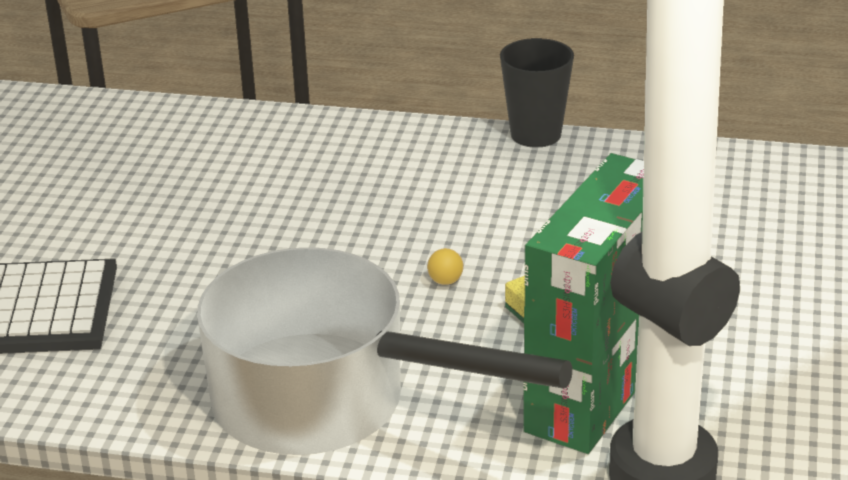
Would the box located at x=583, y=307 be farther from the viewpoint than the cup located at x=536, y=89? Nope
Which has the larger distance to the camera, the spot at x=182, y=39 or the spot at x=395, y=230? The spot at x=182, y=39 is the farther one.
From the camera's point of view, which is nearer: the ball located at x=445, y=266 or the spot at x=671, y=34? I'd say the spot at x=671, y=34.
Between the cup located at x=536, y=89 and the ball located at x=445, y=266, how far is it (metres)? That's roughly 0.27m.
